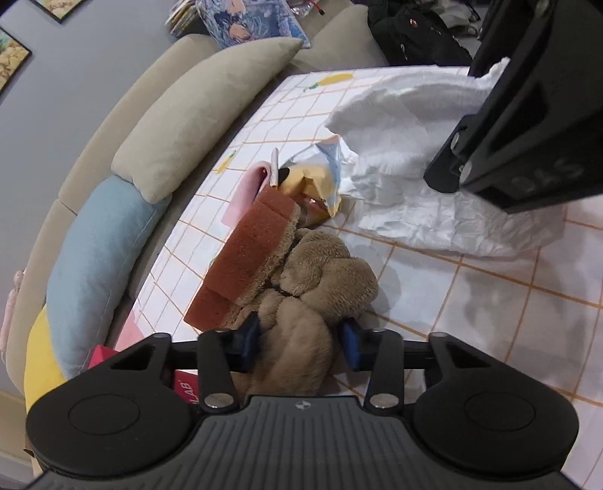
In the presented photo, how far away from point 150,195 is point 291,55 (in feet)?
1.328

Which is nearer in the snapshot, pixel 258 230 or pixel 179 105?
pixel 258 230

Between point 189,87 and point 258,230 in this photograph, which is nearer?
point 258,230

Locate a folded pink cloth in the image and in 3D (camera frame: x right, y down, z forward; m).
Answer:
(244, 196), at (-0.049, -0.046, 0.229)

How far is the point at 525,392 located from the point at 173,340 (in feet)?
1.062

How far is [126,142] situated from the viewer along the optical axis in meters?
0.580

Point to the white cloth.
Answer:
(421,166)

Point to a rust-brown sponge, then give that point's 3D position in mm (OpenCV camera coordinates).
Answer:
(252, 252), at (-29, 0, 158)

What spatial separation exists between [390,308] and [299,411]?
121 mm

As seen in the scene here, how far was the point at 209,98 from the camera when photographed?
436mm

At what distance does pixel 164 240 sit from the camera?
0.472 meters

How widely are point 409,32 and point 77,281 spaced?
3.051 feet

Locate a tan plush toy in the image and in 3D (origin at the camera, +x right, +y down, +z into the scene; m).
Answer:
(317,279), at (0.007, 0.014, 0.141)

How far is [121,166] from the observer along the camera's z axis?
528mm

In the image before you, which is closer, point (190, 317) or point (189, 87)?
point (190, 317)

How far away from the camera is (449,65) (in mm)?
542

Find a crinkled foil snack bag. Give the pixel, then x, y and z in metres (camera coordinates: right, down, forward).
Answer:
[320,177], at (0.012, -0.053, 0.198)

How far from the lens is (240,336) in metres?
0.108

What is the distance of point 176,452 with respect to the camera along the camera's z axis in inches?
1.62

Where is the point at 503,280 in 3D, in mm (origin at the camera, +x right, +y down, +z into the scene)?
(113, 17, 128)

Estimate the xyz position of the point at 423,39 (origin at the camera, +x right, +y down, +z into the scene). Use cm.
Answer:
(30.7, -54.3, 51.3)

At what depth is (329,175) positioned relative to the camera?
0.198 meters
